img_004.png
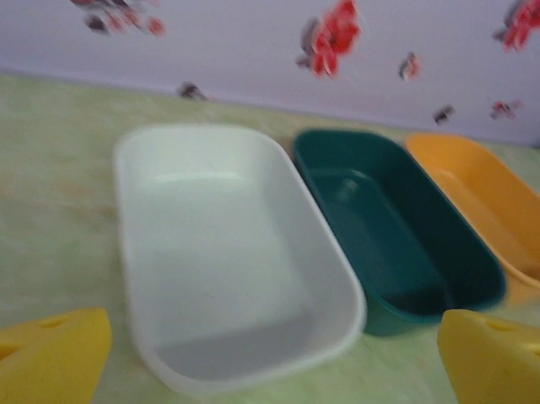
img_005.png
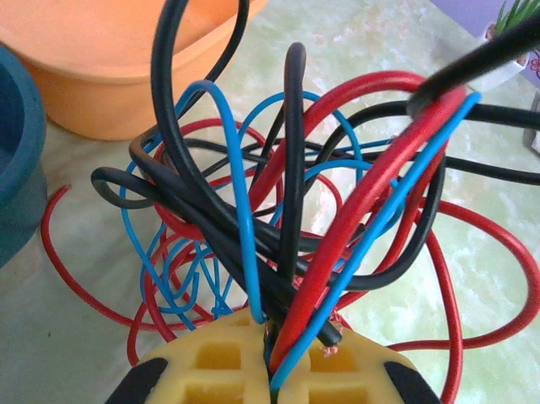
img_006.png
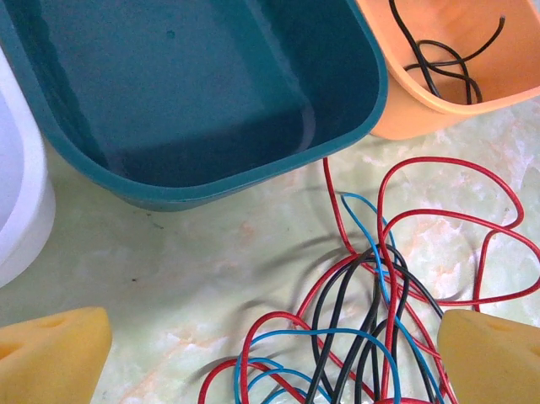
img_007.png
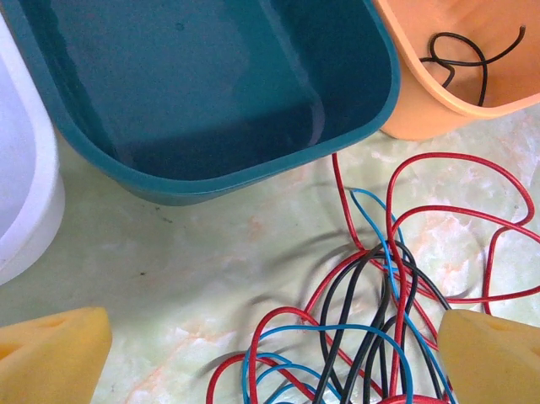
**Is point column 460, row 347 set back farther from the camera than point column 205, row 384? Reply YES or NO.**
NO.

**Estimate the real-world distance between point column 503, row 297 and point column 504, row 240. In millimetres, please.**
I get 56 millimetres.

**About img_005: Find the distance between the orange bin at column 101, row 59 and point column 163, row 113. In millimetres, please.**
roughly 183 millimetres

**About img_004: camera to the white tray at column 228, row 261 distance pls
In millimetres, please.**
Roughly 312 millimetres.

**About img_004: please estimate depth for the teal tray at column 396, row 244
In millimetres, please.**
It's about 386 millimetres away.

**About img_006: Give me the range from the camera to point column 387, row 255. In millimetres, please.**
It's 206 millimetres away.

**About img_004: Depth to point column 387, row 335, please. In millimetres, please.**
About 288 millimetres from the camera.

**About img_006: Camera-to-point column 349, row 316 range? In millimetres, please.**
Roughly 202 millimetres.

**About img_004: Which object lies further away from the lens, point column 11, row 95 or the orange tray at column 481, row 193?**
Farther: the orange tray at column 481, row 193

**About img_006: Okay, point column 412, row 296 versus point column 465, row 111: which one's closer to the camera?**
Point column 465, row 111 is nearer.

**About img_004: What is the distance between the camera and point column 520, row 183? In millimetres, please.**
Estimated at 444 millimetres.

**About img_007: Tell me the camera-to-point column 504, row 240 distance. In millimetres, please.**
That's 256 millimetres.

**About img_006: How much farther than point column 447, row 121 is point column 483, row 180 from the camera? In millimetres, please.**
Close to 68 millimetres.

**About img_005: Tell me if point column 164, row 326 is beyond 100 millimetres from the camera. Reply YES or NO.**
YES.

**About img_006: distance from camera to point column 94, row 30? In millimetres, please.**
Estimated at 194 millimetres.

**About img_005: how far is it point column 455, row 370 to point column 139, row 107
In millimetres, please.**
I'd say 161 millimetres.

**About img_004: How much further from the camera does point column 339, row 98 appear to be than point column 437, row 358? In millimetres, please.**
275 millimetres farther.

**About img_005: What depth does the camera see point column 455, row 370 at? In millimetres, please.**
Roughly 87 millimetres.

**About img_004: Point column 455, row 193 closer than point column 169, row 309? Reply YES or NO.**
NO.

